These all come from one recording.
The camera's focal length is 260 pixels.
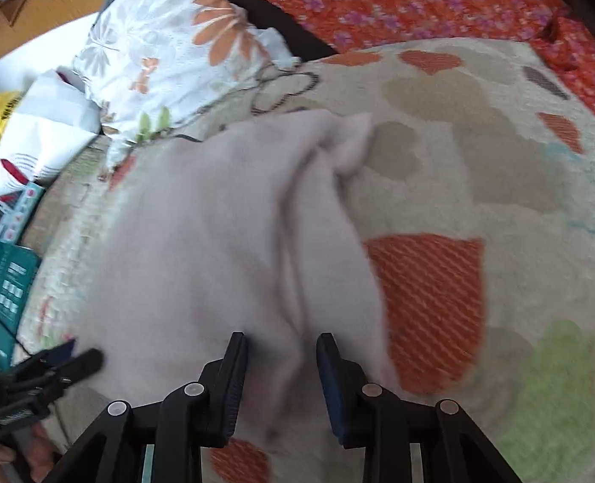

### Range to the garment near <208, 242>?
13.9 centimetres

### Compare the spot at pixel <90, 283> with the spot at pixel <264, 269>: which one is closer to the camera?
The spot at pixel <264, 269>

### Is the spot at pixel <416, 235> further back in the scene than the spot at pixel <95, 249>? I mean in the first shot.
No

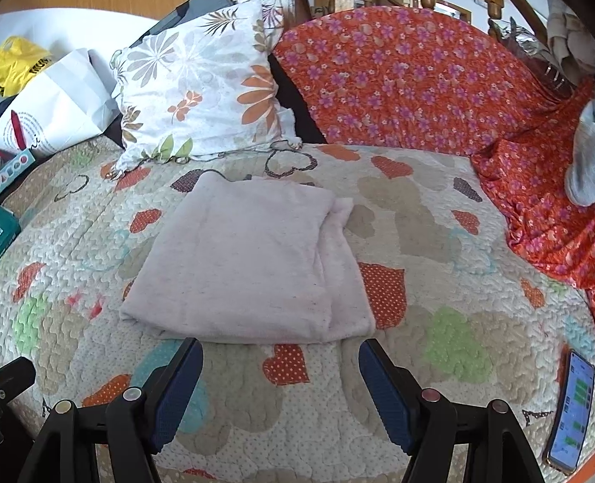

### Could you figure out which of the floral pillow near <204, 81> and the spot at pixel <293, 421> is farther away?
The floral pillow near <204, 81>

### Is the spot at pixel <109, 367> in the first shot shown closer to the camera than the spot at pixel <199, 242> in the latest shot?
Yes

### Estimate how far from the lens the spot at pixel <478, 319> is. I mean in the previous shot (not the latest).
10.8 centimetres

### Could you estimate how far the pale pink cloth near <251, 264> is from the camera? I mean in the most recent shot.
25.2 centimetres

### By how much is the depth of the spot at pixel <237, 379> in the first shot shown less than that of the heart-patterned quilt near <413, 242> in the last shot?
26.1 centimetres

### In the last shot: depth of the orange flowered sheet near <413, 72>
47.5 centimetres

